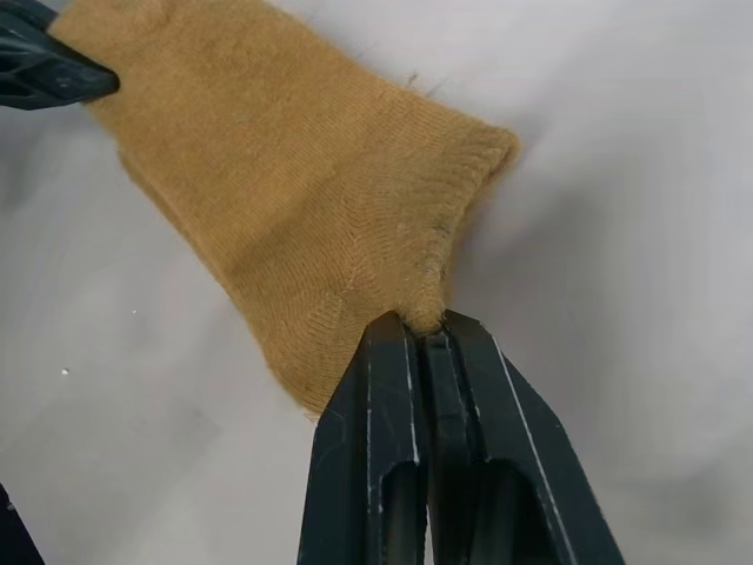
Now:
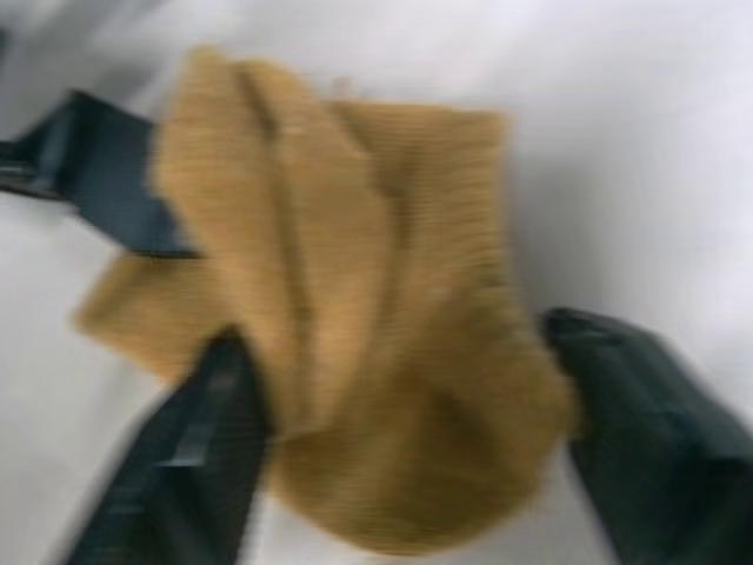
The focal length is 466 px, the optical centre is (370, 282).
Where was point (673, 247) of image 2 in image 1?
[731, 316]
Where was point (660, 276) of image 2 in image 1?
[716, 338]
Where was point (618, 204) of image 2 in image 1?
[688, 273]
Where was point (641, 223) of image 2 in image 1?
[706, 292]
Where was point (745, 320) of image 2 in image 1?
out of view
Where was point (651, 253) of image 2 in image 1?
[711, 319]
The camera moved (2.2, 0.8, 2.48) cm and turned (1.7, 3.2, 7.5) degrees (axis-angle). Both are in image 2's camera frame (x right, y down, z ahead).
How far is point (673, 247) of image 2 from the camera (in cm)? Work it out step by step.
Match in image 1: (731, 316)
Lens distortion: small
Corrected for the turn = (731, 316) rotated by (-1.7, -3.2, -7.5) degrees = (694, 284)
Shift in y = 284 − 247 = 37 px
Pixels from centre = 284 − 282 = 2 px
Depth = (focal length × move down − pixels from centre × move ahead) ÷ shift = (466 × 0.8 − 2 × 2.48) ÷ 37 = (372.8 − 4.96) ÷ 37 = 367.84 ÷ 37 = 9.9 cm
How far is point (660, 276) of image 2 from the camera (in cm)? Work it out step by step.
Match in image 1: (716, 338)
Lens distortion: small
Corrected for the turn = (716, 338) rotated by (-1.7, -3.2, -7.5) degrees = (683, 307)
Shift in y = 307 − 276 = 31 px
Pixels from centre = 307 − 282 = 25 px
Depth = (focal length × move down − pixels from centre × move ahead) ÷ shift = (466 × 0.8 − 25 × 2.48) ÷ 31 = (372.8 − 62) ÷ 31 = 310.8 ÷ 31 = 10.0 cm
